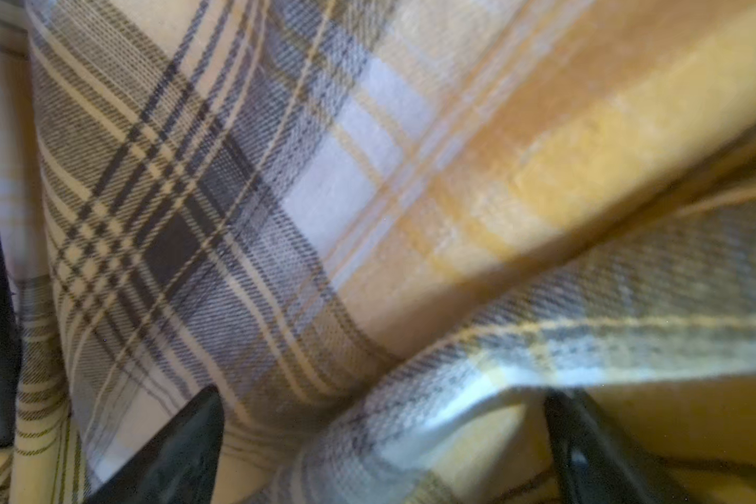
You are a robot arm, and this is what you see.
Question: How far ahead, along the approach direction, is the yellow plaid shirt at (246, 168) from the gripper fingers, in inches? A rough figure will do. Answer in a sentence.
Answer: Moving straight along its axis, the tool tip reaches the level of the yellow plaid shirt at (246, 168) after 1 inch.

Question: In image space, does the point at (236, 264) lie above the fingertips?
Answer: Yes.

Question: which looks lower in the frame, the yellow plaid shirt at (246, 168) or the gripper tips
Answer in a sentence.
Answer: In the frame, the gripper tips appear lower than the yellow plaid shirt at (246, 168).

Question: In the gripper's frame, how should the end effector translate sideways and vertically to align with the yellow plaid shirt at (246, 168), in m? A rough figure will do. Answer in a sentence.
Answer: Aligning the claw with the yellow plaid shirt at (246, 168) in the tool frame takes 0.03 meters to the left and 0.05 meters up.

